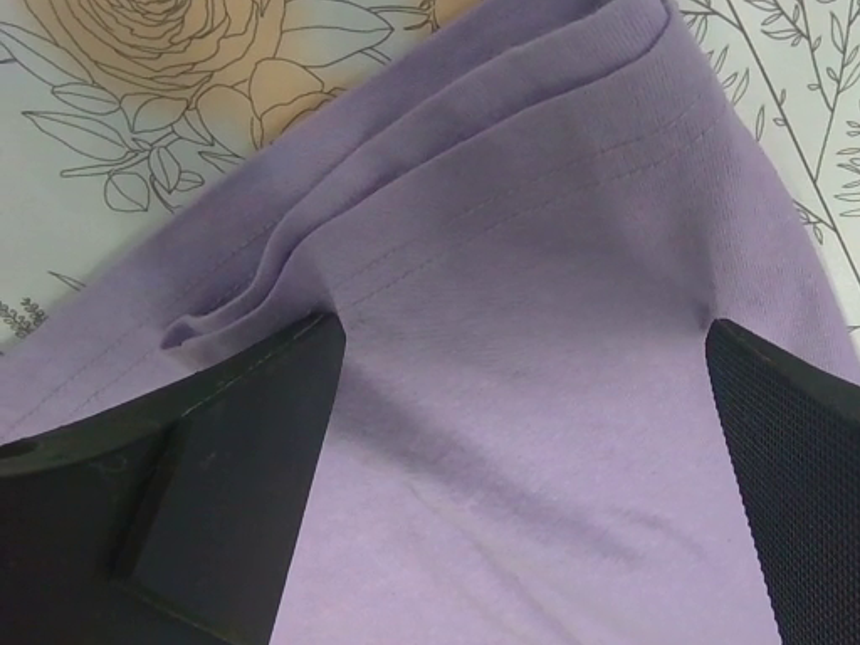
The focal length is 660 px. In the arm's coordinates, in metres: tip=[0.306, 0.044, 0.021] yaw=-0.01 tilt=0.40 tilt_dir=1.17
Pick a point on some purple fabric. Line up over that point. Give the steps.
Purple fabric: pixel (528, 215)
Spot straight below the gripper: (514, 320)
Error right in the image ≈ 0.003 m
Error up in the image ≈ 0.027 m
Image right, in the arm's axes = (cos(yaw), sin(yaw)) = (cos(-0.01), sin(-0.01)) = (1.000, -0.010)
Image up, in the arm's axes = (-sin(yaw), cos(yaw)) = (0.010, 1.000)
Move = error right · image right + error up · image up = 0.003 · (1.000, -0.010) + 0.027 · (0.010, 1.000) = (0.003, 0.027) m
New position = tip + move = (0.306, 0.044) + (0.003, 0.027) = (0.309, 0.071) m
Distance to move = √(0.003² + 0.027²) = 0.027 m
Lined up before moving (within 0.02 m)? 0.027 ≥ 0.02, so no
